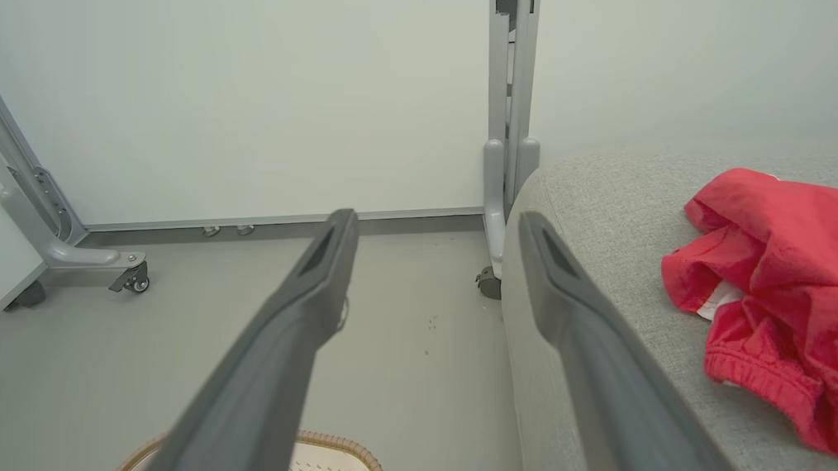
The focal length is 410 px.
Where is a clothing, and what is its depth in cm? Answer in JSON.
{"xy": [832, 336], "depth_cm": 19.5}
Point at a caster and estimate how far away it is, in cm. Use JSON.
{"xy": [487, 281], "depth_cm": 74.6}
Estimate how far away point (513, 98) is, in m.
0.75
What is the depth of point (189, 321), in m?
0.77
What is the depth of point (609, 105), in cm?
74.8
